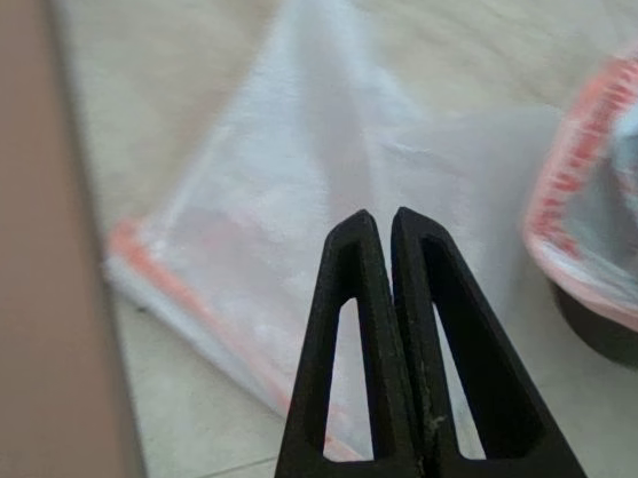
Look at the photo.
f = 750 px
The distance from the camera to pixel (155, 457) is 70.9 centimetres.
The distance from the camera to pixel (171, 291) is 70.2 centimetres.
The distance between the camera and pixel (270, 389) comes out to 67.1 centimetres.
